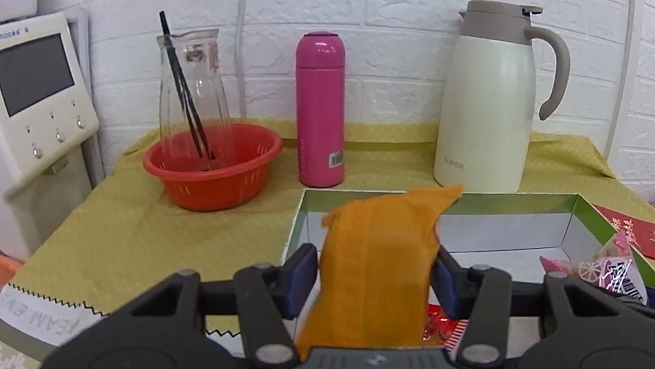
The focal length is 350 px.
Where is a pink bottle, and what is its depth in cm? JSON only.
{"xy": [320, 55], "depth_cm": 40.9}
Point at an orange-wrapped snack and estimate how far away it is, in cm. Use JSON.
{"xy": [382, 243], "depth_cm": 12.8}
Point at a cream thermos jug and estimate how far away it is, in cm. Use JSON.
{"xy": [490, 87], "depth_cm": 41.9}
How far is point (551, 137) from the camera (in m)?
0.56
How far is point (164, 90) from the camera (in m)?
0.34
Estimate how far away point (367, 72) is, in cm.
51.0
